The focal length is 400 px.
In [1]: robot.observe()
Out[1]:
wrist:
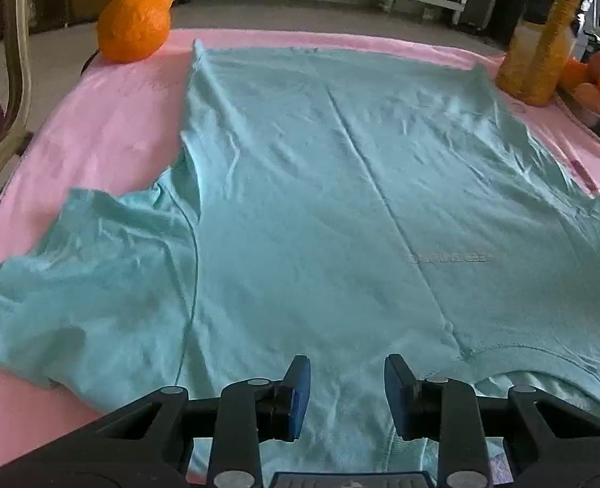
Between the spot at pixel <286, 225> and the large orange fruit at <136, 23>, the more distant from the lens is the large orange fruit at <136, 23>.
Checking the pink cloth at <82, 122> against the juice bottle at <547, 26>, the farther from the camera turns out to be the juice bottle.
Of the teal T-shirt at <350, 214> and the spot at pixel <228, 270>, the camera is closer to the spot at pixel <228, 270>.
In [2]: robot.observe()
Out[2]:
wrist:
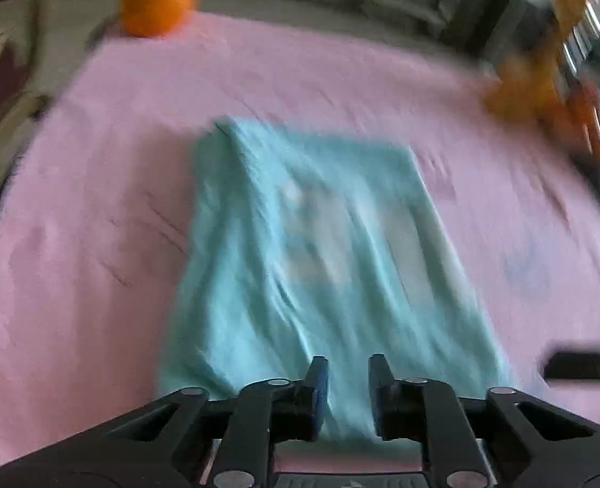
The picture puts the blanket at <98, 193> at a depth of 0.25 metres.
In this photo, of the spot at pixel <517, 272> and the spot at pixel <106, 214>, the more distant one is the spot at pixel <517, 272>.
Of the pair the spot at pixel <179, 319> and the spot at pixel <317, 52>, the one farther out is the spot at pixel <317, 52>.
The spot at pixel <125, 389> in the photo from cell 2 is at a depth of 0.18 metres.
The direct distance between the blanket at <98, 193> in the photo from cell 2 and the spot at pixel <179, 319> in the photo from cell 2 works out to 0.12 metres.
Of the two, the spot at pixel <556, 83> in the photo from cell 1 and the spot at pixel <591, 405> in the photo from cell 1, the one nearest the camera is the spot at pixel <591, 405> in the photo from cell 1.
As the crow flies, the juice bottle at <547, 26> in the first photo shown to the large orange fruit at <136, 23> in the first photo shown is 0.50 metres.
